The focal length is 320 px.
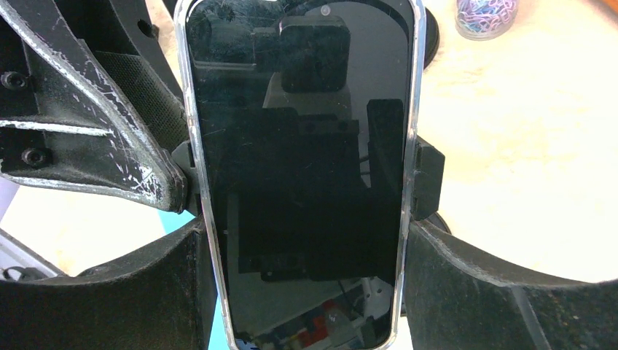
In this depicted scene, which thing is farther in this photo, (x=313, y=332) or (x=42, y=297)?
(x=313, y=332)

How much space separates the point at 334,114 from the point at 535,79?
0.299 m

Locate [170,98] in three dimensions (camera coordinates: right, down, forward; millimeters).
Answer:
(-58, -33, 127)

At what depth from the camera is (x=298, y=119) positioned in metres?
0.099

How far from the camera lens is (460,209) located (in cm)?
29.3

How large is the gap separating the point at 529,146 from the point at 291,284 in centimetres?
27.6

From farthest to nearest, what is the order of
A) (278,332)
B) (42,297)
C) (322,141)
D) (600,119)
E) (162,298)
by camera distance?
(600,119) → (278,332) → (322,141) → (162,298) → (42,297)

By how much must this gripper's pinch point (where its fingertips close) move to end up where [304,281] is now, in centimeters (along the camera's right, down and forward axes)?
(-0.2, 2.2, -3.3)

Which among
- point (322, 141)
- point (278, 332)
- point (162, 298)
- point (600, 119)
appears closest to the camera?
point (162, 298)

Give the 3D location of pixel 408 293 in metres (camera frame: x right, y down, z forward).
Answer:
(0.036, 0.043, 0.120)

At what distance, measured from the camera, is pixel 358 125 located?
10.2cm

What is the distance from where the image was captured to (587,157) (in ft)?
0.879

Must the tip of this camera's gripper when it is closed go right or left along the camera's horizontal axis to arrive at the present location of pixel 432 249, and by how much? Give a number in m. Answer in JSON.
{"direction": "right", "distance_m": 0.038}

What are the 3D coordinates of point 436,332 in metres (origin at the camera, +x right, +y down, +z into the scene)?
(0.036, 0.045, 0.093)

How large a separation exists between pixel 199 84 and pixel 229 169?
1.08 inches

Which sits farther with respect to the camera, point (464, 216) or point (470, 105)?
point (470, 105)

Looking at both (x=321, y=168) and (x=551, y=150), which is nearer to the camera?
(x=321, y=168)

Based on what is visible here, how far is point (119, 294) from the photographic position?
61 millimetres

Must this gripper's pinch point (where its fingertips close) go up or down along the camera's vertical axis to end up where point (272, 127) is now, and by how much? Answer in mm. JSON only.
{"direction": "up", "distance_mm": 32}

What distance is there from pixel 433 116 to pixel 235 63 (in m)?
0.280

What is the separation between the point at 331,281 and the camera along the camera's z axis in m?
0.117

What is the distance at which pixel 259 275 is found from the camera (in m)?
0.116

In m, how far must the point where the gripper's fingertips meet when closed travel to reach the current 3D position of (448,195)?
0.199

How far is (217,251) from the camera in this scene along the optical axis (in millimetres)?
115

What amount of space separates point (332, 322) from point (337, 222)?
0.043 meters

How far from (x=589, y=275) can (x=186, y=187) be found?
0.300 metres

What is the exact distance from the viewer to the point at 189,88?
0.096 metres
